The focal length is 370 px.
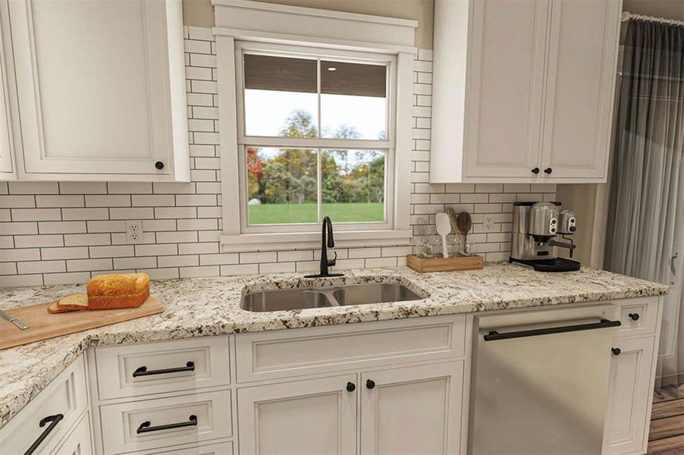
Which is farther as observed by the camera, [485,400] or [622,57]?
[622,57]

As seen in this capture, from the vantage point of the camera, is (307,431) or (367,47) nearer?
(307,431)

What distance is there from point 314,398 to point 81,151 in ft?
4.36

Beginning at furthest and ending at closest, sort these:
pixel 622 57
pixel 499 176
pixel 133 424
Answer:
pixel 622 57 > pixel 499 176 > pixel 133 424

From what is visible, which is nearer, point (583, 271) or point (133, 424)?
point (133, 424)

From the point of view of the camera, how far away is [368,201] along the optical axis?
7.35ft

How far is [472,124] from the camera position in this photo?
186 cm

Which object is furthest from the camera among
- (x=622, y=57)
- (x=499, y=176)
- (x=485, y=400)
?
(x=622, y=57)

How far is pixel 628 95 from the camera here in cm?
236

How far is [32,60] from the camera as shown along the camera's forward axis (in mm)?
1381

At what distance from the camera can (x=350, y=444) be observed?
153 centimetres

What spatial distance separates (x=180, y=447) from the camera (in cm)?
136

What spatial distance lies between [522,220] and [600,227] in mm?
729

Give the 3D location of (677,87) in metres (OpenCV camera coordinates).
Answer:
(2.16, -0.90, 2.41)

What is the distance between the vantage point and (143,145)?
1.52m

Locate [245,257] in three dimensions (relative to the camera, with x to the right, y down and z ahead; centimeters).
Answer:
(-52, 16, 201)

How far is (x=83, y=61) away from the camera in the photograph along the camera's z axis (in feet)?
4.68

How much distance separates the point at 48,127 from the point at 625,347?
8.83ft

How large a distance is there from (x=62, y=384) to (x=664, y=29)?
355 centimetres

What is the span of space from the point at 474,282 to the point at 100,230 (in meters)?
1.85

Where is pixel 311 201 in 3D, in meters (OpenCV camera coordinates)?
(-0.18, -0.15, 2.14)

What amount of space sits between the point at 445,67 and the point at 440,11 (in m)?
0.32

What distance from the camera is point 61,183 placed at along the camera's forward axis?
1.75m
